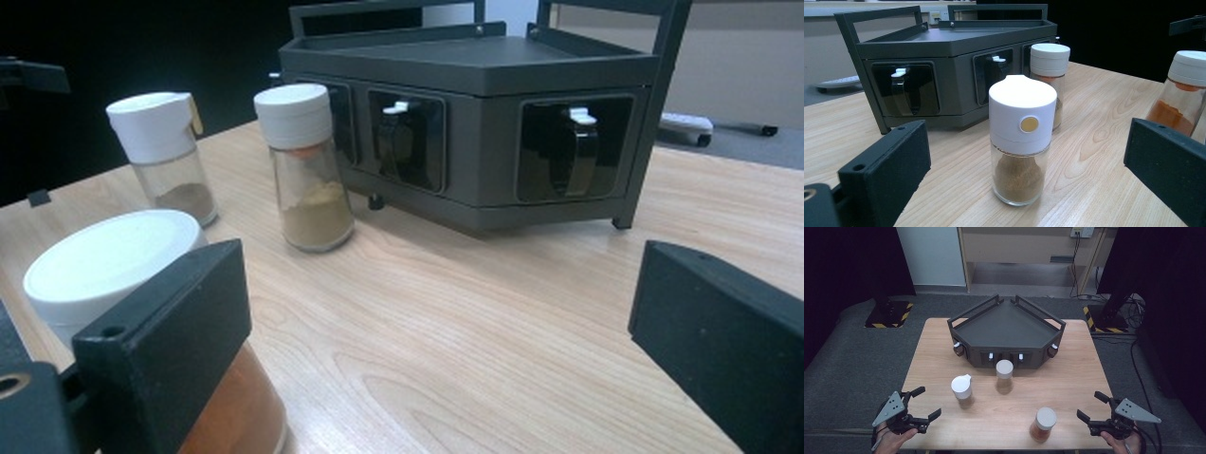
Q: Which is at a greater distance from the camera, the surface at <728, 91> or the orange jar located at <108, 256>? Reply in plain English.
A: The surface at <728, 91>, I'd say.
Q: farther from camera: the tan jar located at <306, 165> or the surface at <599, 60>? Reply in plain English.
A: The tan jar located at <306, 165> is further.
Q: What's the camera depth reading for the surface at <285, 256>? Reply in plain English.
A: Roughly 387 millimetres from the viewpoint.
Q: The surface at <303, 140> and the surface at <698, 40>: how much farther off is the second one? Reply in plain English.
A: 986 millimetres behind.
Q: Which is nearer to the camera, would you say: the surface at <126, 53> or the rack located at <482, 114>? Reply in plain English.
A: Should be the rack located at <482, 114>.
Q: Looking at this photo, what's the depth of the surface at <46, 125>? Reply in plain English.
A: I'd say 774 millimetres.
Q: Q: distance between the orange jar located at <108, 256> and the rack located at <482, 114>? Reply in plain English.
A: About 249 millimetres, straight-line.
